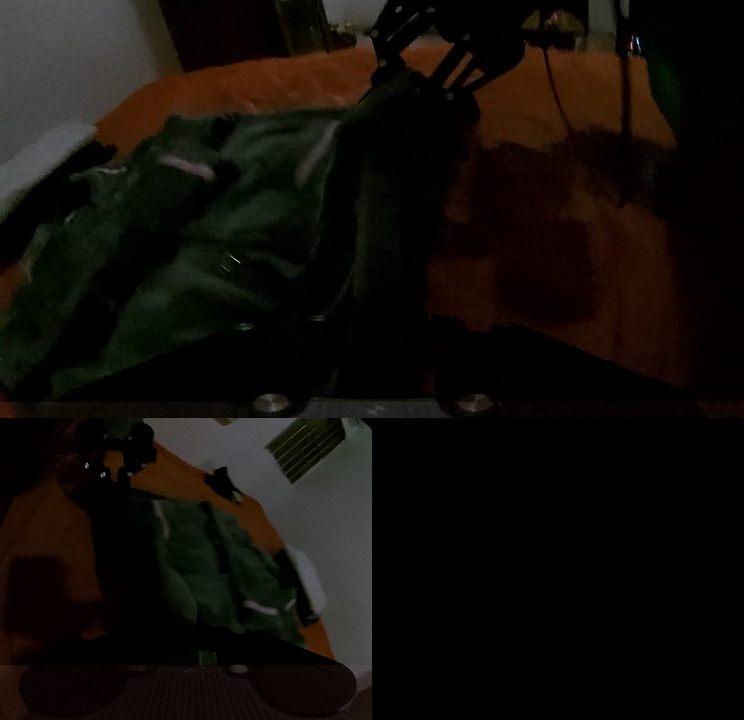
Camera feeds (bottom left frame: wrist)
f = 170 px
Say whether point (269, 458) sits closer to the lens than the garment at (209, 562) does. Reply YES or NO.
NO
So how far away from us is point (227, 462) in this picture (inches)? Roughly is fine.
~37in
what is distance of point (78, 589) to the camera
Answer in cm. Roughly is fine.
~17cm
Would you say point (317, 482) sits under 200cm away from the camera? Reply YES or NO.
YES
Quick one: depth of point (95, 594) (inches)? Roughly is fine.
~7in
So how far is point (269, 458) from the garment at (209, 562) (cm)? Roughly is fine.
~117cm
